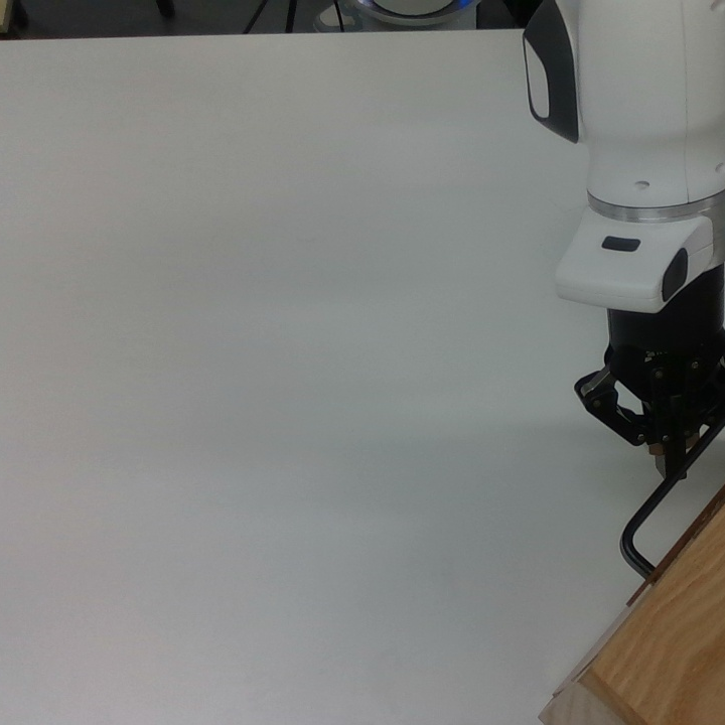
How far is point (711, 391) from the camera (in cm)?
64.1
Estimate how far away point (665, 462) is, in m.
0.646
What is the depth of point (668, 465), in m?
0.642
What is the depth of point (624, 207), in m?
0.510
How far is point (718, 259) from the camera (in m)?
0.529
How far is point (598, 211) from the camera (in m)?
0.528
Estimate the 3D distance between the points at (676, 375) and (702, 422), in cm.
5.1
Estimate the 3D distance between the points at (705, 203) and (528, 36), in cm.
16.0
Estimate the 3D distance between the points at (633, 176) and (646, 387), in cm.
15.9
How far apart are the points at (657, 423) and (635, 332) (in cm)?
8.6
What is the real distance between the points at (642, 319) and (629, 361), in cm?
4.3
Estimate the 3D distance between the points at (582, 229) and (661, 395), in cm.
13.8
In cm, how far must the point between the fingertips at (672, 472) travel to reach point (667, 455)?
2.9
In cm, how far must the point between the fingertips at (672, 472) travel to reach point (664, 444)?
4.2
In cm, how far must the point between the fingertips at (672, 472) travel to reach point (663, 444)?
4.2
